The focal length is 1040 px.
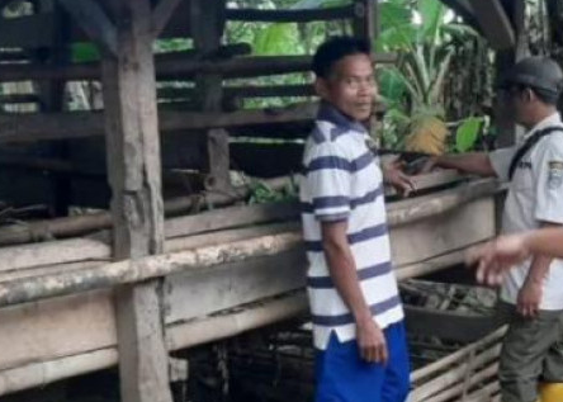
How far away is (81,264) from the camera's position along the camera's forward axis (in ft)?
10.7

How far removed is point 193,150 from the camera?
5.51 m

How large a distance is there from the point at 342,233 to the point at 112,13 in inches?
41.1

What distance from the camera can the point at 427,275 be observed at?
5.45m

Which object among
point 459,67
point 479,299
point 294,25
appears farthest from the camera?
point 294,25

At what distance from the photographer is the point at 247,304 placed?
382 centimetres

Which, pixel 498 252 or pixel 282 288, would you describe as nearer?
pixel 498 252

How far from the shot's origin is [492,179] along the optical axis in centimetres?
510

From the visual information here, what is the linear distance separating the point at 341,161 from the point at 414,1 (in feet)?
21.4

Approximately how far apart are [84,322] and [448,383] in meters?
2.04

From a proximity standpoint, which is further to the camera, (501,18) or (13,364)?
(501,18)

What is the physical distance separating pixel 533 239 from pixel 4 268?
5.04 feet

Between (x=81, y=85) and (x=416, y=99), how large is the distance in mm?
3387

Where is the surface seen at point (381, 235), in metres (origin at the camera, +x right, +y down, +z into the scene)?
(0.36, 0.12, 3.71)

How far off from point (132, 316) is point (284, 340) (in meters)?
2.71

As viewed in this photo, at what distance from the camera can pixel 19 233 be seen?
3539 millimetres

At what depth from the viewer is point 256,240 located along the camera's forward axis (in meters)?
3.61

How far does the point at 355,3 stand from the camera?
20.0ft

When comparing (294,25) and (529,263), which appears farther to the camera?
(294,25)

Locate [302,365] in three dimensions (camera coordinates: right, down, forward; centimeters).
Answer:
(12, 91, 573)

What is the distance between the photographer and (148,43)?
128 inches

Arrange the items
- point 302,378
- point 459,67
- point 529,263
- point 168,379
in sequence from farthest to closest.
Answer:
point 459,67, point 302,378, point 529,263, point 168,379

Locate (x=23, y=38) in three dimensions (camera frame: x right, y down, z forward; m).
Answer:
(-1.56, -0.98, 6.31)
